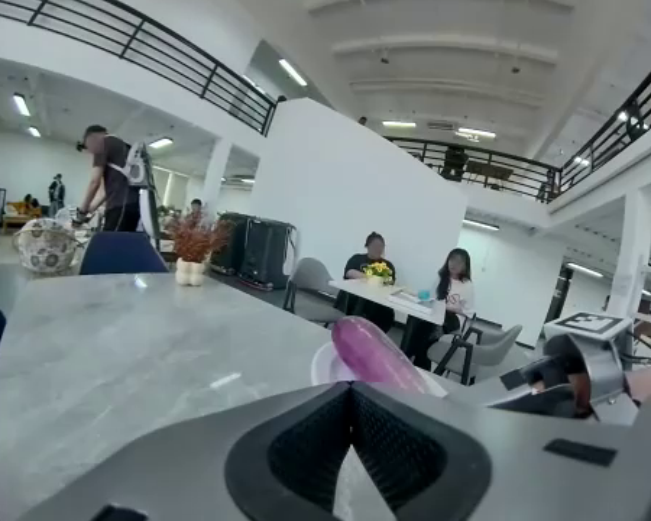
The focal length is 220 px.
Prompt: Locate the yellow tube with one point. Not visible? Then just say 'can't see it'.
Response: can't see it

